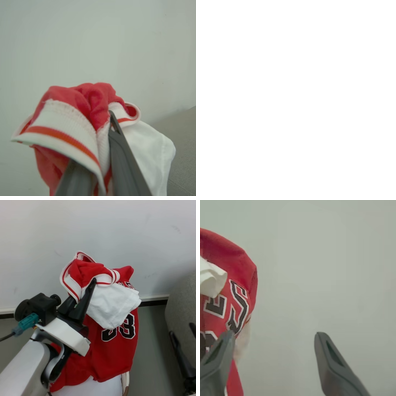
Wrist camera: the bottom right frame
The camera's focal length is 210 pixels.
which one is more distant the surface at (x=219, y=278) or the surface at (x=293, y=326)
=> surface at (x=293, y=326)
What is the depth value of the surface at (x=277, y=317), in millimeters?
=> 622
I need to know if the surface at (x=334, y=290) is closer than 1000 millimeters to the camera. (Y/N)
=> Y
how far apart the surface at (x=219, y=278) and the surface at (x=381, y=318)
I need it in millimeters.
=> 473
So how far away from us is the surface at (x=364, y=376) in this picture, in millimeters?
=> 585
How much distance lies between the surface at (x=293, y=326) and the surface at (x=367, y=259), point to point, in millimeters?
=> 267
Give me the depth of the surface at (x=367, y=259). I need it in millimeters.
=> 530
